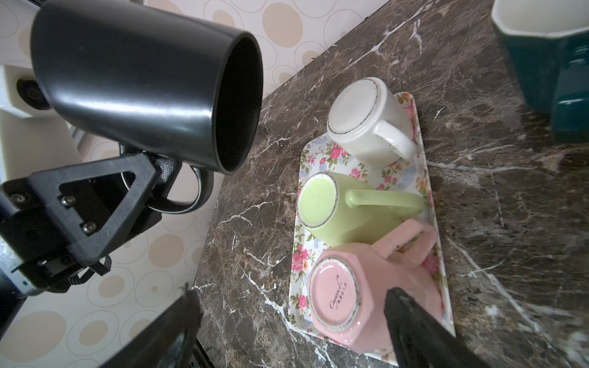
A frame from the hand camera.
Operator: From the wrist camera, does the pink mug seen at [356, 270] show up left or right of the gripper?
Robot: right
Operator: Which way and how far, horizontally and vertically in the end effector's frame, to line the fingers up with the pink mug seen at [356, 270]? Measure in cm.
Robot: 4.5 cm to the right, 3.1 cm down
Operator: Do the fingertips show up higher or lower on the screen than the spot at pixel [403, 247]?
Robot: lower
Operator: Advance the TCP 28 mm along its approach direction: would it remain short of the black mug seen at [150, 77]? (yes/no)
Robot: yes
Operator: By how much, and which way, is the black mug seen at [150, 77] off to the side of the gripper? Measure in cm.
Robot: 6.9 cm to the left
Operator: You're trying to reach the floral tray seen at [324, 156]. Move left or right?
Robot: right
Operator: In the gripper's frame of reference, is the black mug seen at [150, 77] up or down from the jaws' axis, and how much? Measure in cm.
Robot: 8.6 cm up
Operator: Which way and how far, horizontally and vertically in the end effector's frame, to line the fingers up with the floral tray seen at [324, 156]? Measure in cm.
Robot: 5.4 cm to the right, 4.2 cm down
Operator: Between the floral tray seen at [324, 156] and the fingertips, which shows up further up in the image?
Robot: the floral tray seen at [324, 156]
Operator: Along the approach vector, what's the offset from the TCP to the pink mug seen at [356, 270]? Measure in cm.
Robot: 4.4 cm
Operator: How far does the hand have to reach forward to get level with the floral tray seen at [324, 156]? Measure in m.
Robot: 0.299 m
